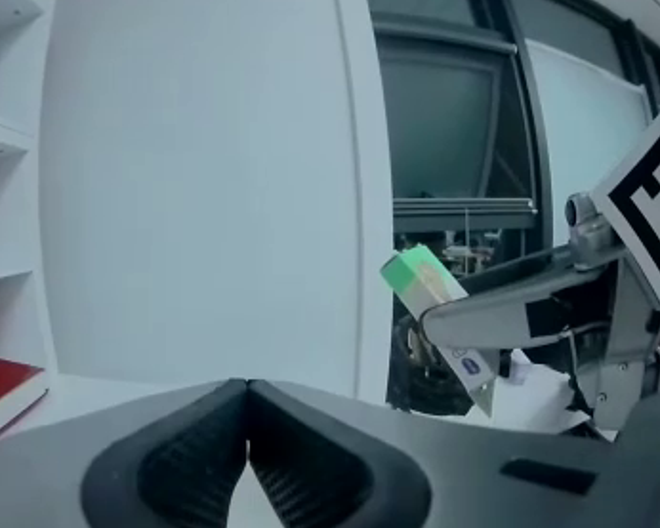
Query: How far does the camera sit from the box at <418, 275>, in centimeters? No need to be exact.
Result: I'd estimate 22 cm.
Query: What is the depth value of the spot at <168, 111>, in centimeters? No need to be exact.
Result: Roughly 68 cm.
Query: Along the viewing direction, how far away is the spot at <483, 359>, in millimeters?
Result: Approximately 203 mm.
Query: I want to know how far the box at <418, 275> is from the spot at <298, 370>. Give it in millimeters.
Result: They're about 740 mm apart.
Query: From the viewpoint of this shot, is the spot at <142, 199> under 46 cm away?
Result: No
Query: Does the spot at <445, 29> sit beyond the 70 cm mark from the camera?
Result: Yes
